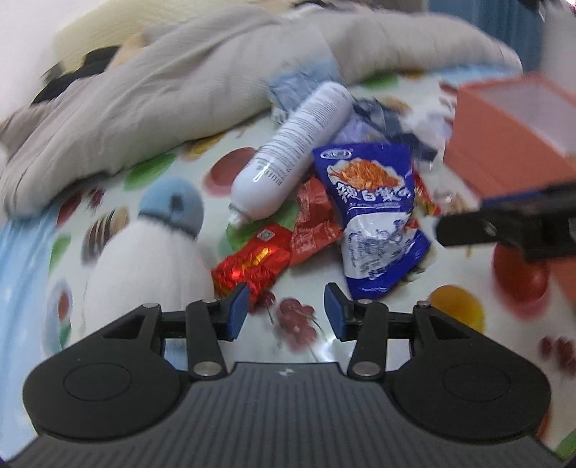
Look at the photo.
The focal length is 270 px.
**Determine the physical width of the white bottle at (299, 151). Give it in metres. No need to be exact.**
0.05 metres

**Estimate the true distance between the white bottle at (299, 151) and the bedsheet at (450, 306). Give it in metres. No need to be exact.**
That's roughly 0.23 metres.

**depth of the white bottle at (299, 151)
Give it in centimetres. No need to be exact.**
29 centimetres, roughly.

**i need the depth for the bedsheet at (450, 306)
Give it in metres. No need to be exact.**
0.21 metres or so.

